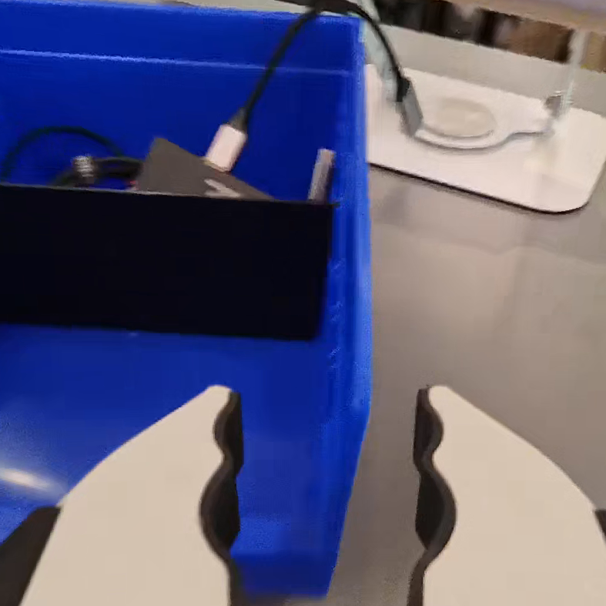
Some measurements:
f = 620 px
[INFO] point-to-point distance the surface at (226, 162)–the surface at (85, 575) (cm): 29.3
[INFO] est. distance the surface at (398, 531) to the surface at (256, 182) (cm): 24.4
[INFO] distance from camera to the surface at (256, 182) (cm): 40.5
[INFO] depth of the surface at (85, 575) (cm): 7.6
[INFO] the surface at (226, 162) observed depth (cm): 35.0
